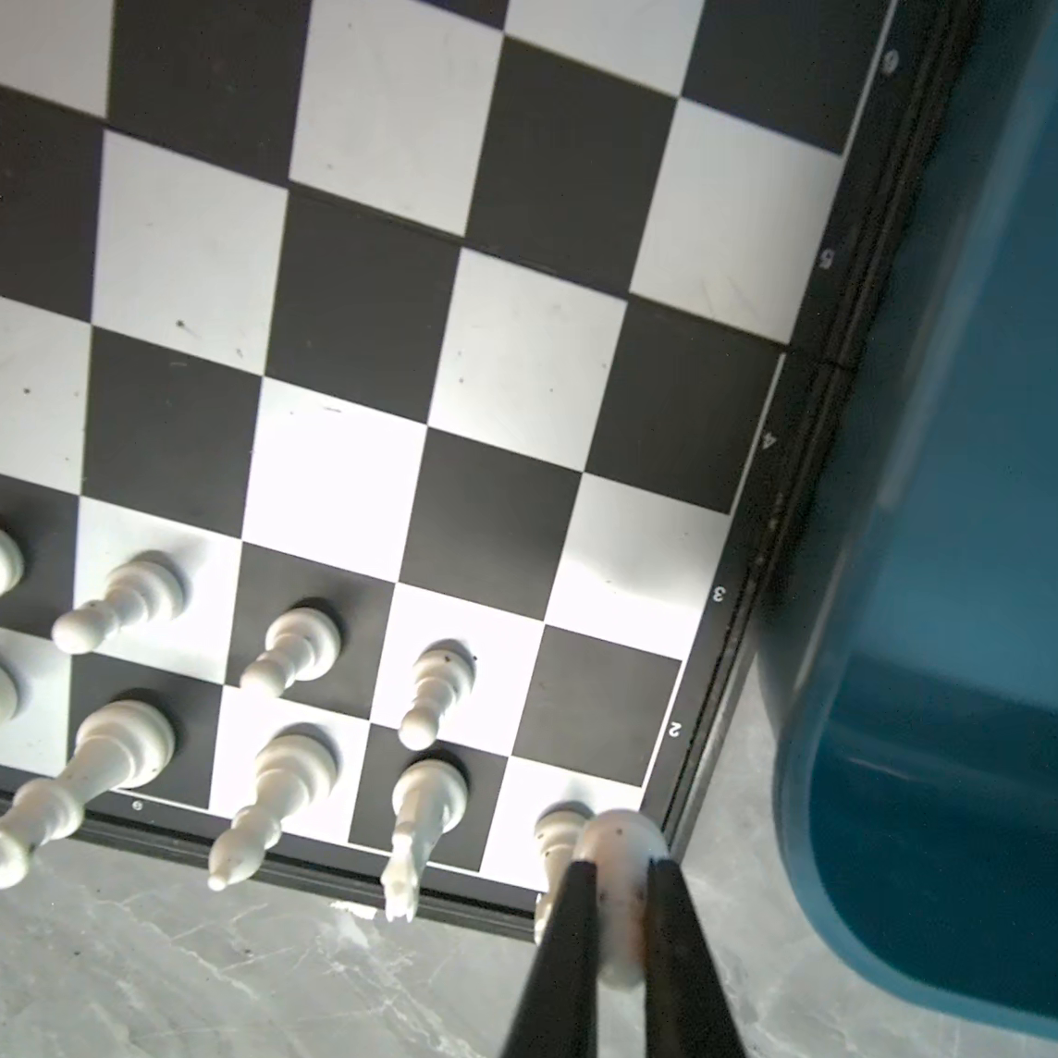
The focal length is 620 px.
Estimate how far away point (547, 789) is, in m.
0.162
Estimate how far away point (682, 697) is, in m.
0.156
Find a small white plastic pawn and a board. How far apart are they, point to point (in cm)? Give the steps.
Small white plastic pawn: pixel (300, 657), depth ≈ 13.9 cm
Board: pixel (349, 302), depth ≈ 13.1 cm
Difference across the image ≈ 7.2 cm
Depth difference = 13.9 - 13.1 = 0.8 cm
Total distance = √(difference across the image² + depth difference²) = √(7.2² + 0.8²) = 7.2 cm
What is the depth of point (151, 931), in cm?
19.5
